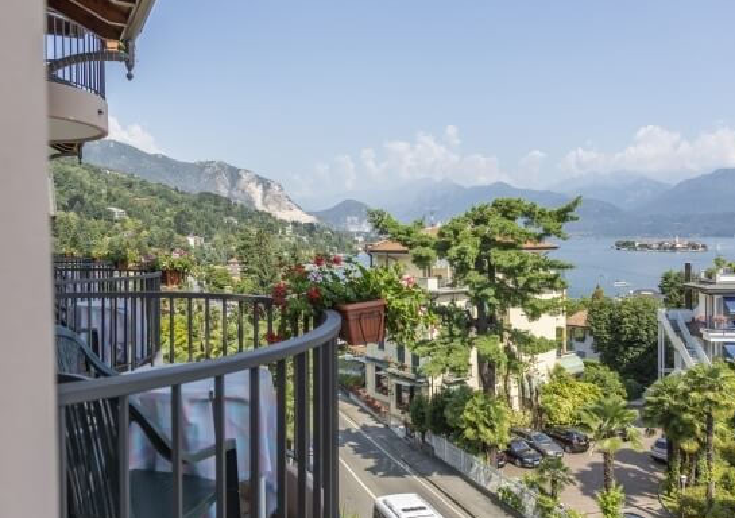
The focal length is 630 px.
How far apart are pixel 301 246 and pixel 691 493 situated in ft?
195

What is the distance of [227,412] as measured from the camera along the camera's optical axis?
7.05 ft

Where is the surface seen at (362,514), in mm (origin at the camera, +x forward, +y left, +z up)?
(15566, 131, -6263)

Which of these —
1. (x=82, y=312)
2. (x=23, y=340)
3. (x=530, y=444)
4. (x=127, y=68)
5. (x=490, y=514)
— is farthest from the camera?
(x=530, y=444)

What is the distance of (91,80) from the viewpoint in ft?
20.7

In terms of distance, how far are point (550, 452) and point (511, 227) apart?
7.81m

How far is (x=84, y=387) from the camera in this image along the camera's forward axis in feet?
3.63

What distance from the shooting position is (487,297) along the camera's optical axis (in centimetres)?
2010

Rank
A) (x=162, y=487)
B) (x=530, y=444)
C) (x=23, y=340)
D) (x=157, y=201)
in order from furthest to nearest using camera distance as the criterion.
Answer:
(x=157, y=201) → (x=530, y=444) → (x=162, y=487) → (x=23, y=340)

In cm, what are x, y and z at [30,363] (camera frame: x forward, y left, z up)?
(81, 43, -13)

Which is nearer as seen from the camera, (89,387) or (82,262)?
(89,387)

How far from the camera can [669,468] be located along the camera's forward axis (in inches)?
739

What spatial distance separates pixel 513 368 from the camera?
2069 cm

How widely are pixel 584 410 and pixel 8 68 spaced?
1796cm

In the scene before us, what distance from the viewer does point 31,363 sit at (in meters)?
0.81

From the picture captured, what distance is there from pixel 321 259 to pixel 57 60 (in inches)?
155

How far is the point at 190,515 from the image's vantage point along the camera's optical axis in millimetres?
1810

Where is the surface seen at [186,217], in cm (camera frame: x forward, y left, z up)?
(7515, 2142, 488)

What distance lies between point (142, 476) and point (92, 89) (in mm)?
5387

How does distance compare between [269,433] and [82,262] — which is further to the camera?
[82,262]

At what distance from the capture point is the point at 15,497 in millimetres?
796

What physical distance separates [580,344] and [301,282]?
39.0 meters
